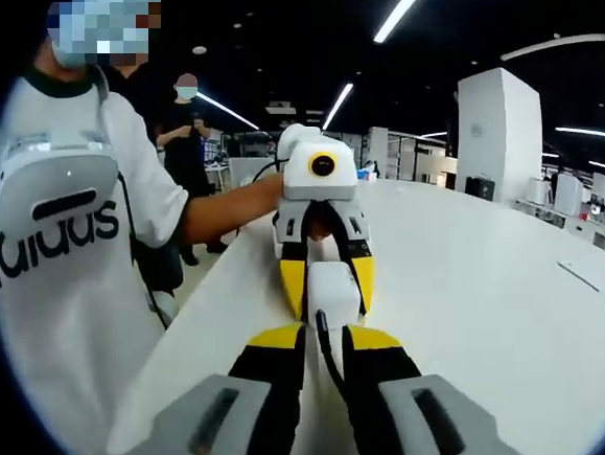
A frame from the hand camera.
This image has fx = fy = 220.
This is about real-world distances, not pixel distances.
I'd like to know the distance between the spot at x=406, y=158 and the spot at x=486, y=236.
approx. 640.3 cm
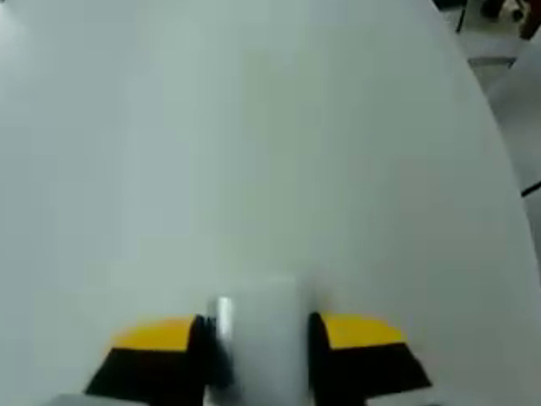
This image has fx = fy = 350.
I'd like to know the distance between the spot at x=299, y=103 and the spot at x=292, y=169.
approx. 4.3 cm
